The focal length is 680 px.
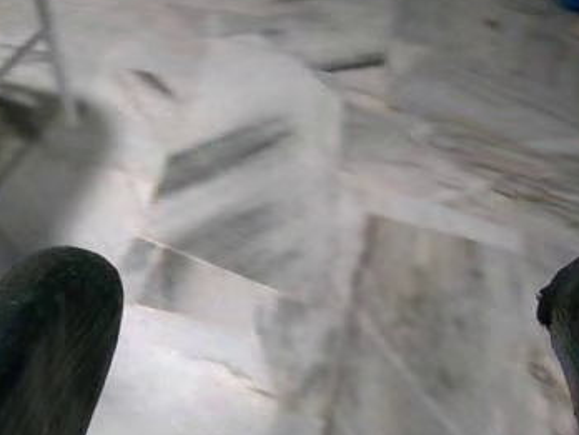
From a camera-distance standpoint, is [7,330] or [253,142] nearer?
[7,330]

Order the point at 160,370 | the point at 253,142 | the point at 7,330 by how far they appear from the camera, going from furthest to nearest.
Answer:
1. the point at 253,142
2. the point at 160,370
3. the point at 7,330

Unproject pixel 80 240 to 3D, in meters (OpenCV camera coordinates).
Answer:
(-0.325, 0.037, 1.047)

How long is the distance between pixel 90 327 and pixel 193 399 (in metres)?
0.854

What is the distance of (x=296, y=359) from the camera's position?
0.994 m

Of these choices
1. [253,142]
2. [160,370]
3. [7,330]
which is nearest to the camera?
[7,330]

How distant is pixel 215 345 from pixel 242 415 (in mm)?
115

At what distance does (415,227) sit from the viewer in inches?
49.75

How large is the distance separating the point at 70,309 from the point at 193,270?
3.250ft

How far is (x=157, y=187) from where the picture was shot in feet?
3.843

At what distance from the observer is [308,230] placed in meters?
1.187

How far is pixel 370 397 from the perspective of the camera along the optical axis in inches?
38.53

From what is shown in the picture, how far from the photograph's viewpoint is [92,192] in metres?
1.124

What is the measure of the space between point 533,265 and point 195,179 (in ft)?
2.123

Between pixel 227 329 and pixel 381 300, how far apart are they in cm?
27.3

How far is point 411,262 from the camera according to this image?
1.197 metres

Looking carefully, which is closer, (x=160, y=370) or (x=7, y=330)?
(x=7, y=330)

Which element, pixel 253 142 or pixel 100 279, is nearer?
pixel 100 279

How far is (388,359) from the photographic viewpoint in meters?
1.036

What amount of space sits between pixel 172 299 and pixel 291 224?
277 mm

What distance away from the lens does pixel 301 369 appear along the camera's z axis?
38.63 inches

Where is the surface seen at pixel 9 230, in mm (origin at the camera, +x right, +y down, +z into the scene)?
(-427, 21, 1023)

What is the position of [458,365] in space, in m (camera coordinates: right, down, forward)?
(0.266, 0.234, 1.060)
